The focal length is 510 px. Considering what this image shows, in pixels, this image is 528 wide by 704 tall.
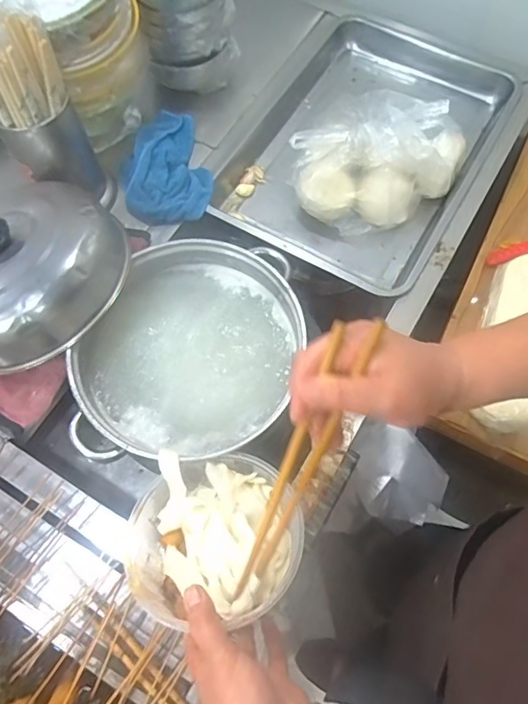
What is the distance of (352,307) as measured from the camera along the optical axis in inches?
33.30

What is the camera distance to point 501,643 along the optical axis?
259 millimetres

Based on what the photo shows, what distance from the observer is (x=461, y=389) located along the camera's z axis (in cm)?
36.3

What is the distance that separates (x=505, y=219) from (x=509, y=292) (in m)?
0.18

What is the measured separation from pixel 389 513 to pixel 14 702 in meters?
0.51

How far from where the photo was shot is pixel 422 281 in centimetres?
69.7

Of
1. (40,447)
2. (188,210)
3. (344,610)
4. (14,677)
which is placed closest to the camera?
(14,677)

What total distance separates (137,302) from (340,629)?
1044mm

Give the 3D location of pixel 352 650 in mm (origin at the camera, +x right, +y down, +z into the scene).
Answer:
(221, 742, 1260)

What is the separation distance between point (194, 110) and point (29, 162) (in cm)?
32.2

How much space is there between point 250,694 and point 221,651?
36 millimetres

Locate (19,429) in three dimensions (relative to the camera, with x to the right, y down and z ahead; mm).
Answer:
(-298, 94, 620)

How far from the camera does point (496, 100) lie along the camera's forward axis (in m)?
0.90

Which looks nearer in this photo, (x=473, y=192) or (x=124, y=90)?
(x=124, y=90)

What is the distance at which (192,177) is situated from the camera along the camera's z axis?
0.75 m

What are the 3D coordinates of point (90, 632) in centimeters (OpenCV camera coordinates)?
(-19.0, 30.7, 55.5)

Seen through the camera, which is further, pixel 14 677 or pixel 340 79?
pixel 340 79

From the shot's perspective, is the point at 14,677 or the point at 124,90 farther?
the point at 124,90

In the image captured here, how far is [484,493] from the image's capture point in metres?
1.25

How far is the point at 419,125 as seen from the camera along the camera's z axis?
713mm

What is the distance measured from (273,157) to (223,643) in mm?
726

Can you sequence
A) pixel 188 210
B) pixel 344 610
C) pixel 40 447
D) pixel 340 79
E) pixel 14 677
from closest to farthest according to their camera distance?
1. pixel 14 677
2. pixel 40 447
3. pixel 188 210
4. pixel 340 79
5. pixel 344 610

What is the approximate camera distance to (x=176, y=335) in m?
0.64
